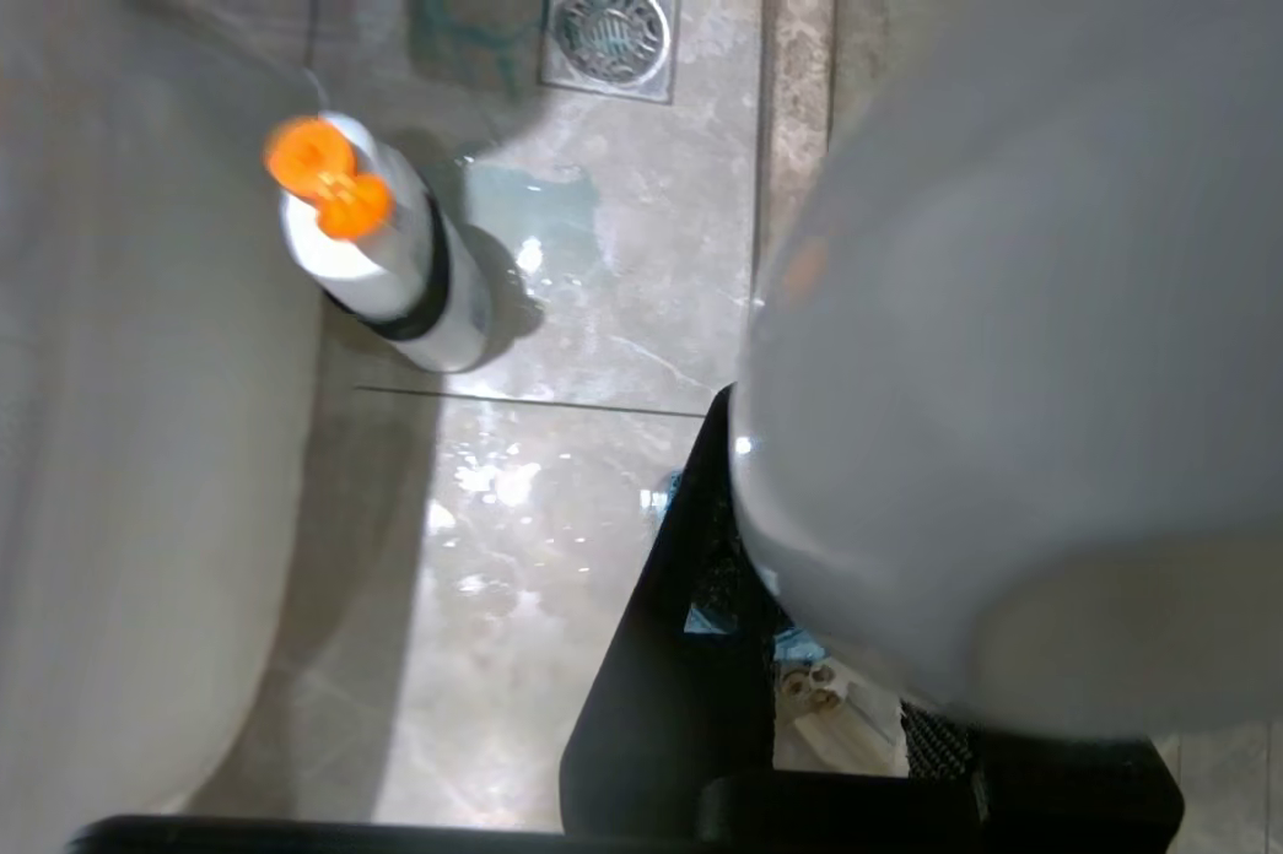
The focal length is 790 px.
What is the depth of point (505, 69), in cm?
59.8
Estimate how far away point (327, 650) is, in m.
0.543
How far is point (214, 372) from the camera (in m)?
0.442
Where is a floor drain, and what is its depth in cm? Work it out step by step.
Pixel: (609, 39)
Edge pixels: (544, 44), (673, 52)
Size in pixels = √((673 - 544)² + (52 - 44)²) = 129 px
True size ≈ 10.0 cm
Distance from the camera = focal length × true size / size in pixels = 790 × 10.0 / 129 = 61.2 cm
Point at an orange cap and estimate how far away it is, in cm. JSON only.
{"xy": [355, 206], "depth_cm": 30.2}
